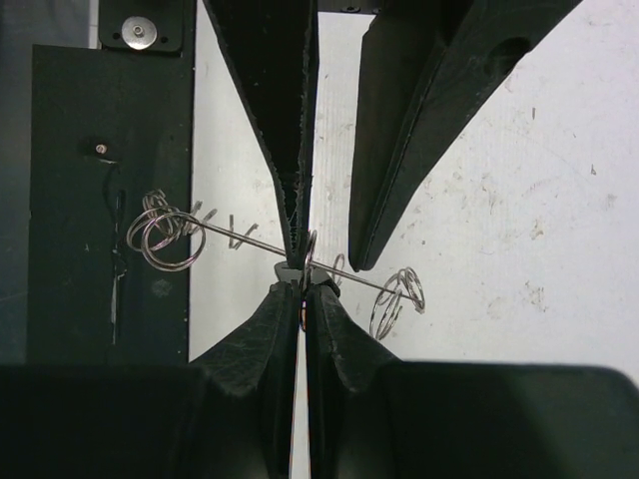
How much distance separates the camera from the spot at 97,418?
As far as I can tell, the spot at 97,418 is 30 millimetres from the camera.
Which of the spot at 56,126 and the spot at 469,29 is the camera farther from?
In this photo, of the spot at 56,126 and the spot at 469,29, the more distant one is the spot at 56,126.
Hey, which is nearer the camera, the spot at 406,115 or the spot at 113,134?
Measured from the camera, the closer of the spot at 406,115 and the spot at 113,134 is the spot at 406,115.
